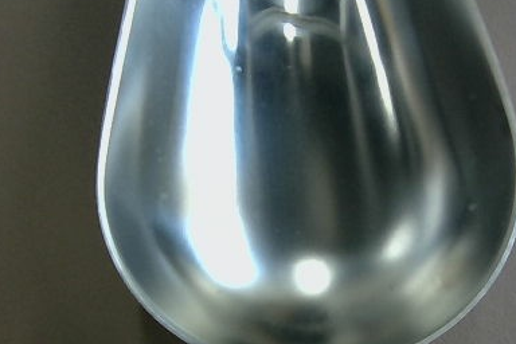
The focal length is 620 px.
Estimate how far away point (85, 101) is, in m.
0.186
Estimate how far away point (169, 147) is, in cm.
15.2
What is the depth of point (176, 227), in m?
0.148
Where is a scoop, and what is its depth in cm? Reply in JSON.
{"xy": [307, 165], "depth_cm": 15.7}
